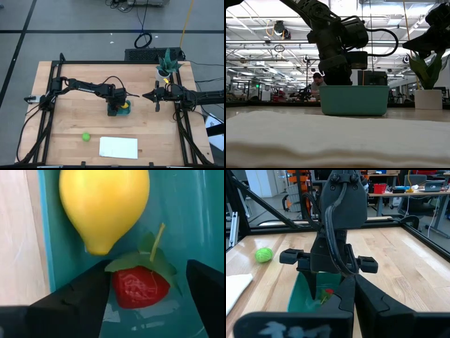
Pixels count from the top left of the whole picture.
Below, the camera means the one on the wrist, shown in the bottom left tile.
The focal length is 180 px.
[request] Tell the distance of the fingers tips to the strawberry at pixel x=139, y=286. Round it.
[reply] 2 cm.
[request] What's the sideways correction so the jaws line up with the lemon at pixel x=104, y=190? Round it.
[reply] Left: 2 cm.
